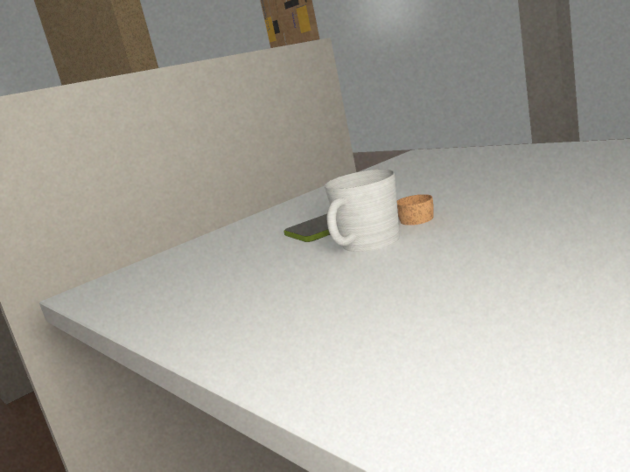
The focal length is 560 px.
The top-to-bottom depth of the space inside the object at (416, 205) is 2.4 centimeters.
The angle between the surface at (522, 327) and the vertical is 90 degrees.
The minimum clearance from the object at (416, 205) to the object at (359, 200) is 2.1 centimeters.
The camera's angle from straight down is 74 degrees.
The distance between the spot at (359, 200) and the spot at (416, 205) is 10.3 centimeters.
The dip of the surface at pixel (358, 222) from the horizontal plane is 85 degrees.
